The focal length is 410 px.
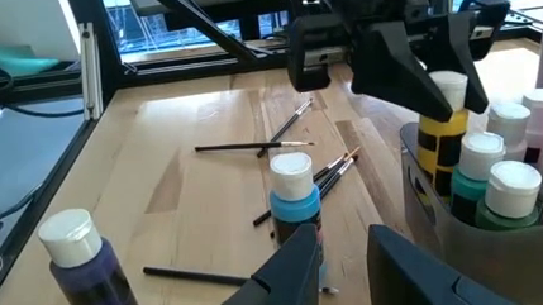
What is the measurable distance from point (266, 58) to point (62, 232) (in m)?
0.52

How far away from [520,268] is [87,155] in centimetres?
47.4

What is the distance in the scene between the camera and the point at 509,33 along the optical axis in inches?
28.23

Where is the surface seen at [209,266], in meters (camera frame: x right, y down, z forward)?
(-0.049, 0.092, 0.330)

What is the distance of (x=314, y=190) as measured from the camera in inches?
10.66

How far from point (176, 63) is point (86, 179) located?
0.32 metres

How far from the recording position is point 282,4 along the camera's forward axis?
3.343ft

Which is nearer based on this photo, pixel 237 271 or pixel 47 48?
pixel 237 271

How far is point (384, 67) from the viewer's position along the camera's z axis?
0.28m

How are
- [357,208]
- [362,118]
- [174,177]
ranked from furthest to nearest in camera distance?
1. [362,118]
2. [174,177]
3. [357,208]

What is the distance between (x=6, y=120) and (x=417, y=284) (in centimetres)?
338.1

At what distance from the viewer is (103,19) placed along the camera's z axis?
25.53 inches

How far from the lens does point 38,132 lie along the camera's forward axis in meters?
2.70

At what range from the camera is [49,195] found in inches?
17.67

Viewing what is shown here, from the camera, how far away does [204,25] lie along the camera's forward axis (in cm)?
67.2

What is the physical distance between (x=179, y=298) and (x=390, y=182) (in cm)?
22.1

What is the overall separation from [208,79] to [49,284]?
431 mm

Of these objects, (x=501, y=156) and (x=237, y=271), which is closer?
(x=501, y=156)

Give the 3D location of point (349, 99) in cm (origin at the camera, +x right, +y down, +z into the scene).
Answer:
(11.2, -7.4, 57.1)

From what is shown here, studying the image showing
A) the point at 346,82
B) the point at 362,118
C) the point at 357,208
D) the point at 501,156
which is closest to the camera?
the point at 501,156

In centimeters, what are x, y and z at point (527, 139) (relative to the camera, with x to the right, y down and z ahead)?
(20.2, -1.0, 30.5)

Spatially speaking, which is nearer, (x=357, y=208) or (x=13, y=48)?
(x=357, y=208)

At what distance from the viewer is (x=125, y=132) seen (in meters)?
0.56
